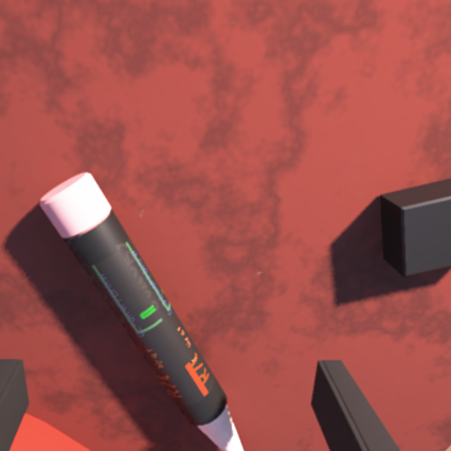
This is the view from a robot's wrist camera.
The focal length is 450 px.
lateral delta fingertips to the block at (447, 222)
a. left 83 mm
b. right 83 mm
b.

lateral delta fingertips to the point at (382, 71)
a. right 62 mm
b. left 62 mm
a.

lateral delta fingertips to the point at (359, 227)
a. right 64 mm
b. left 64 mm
a.

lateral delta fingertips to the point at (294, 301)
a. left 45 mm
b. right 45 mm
b.

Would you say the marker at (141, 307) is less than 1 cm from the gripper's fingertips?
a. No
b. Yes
a.

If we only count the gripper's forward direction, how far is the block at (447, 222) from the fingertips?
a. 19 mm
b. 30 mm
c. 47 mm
a.

